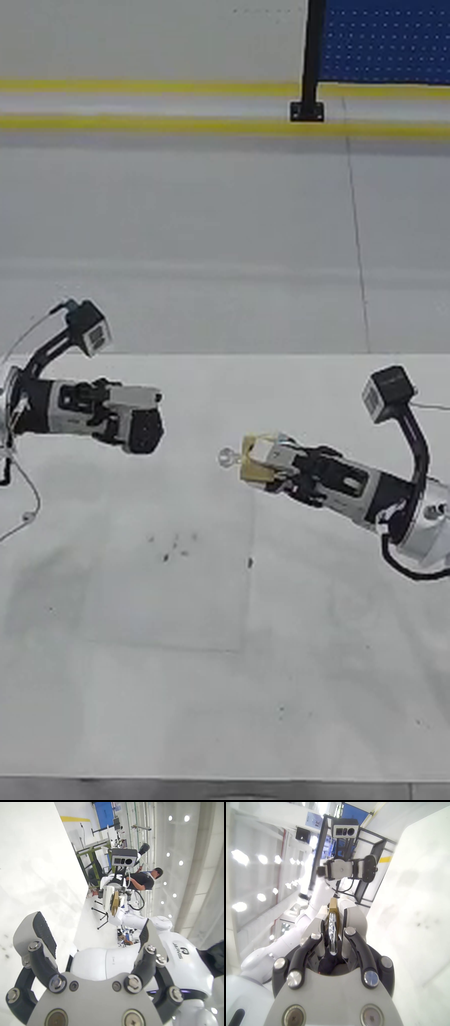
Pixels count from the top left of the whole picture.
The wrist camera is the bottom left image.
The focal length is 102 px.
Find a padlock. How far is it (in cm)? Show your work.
Position in the image: (115, 903)
Opposite edges: (113, 916), (117, 891)
Apparent span = sqrt((117 - 113)^2 + (916 - 891)^2) = 25 px
Actual span ≈ 5.3 cm
Depth = focal length * actual span / apparent span = 102 * 5.3 / 25 = 21.6 cm
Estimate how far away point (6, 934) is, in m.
0.23
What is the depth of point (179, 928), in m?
5.18
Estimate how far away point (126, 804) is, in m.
4.26
